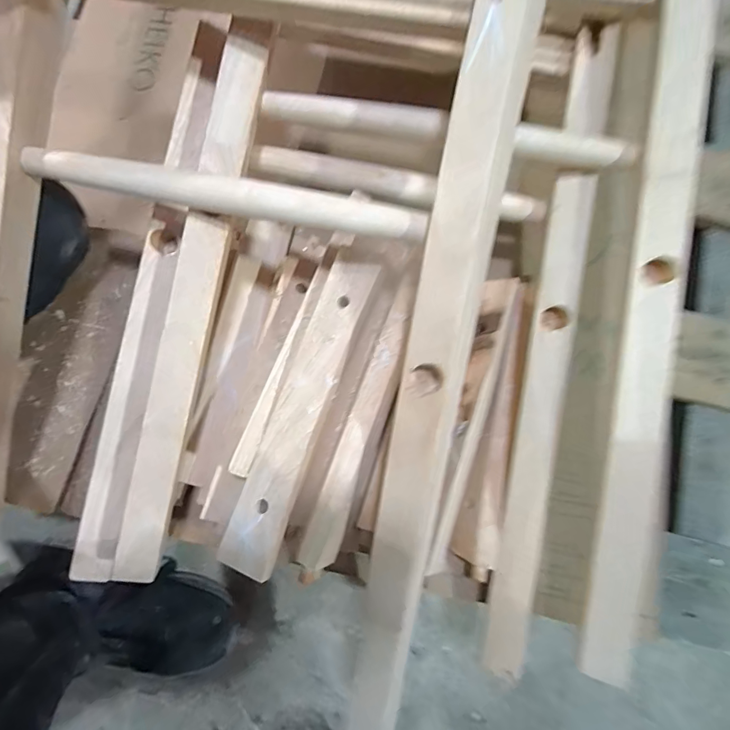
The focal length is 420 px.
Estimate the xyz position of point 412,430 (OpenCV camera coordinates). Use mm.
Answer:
(30, 42, 271)

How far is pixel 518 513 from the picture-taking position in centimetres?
33.9

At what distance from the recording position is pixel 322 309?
32.3cm

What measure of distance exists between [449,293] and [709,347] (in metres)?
0.357

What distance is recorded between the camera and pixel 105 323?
43.0 centimetres

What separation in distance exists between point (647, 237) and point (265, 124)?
1.015 ft

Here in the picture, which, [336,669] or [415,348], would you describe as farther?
[336,669]

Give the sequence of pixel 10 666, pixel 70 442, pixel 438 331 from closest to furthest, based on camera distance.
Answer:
pixel 438 331
pixel 10 666
pixel 70 442

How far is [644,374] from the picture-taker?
29.6 centimetres

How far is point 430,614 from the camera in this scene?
0.487 metres

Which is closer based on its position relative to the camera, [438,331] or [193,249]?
[438,331]

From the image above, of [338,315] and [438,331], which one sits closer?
[438,331]

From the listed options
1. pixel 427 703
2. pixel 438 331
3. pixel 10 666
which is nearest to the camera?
pixel 438 331

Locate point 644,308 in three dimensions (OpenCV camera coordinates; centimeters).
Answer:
(19.8, -4.0, 29.8)

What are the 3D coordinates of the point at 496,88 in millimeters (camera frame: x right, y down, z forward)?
(77, -161, 246)

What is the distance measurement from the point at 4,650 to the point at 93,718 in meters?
0.253

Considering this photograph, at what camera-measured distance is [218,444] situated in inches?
14.75

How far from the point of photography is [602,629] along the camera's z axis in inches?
11.69

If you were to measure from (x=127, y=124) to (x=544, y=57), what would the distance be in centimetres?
44.1

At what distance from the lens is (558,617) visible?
371 mm

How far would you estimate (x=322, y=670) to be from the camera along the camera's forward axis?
48.3cm

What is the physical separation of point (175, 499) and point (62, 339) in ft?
0.703

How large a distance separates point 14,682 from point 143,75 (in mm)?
589
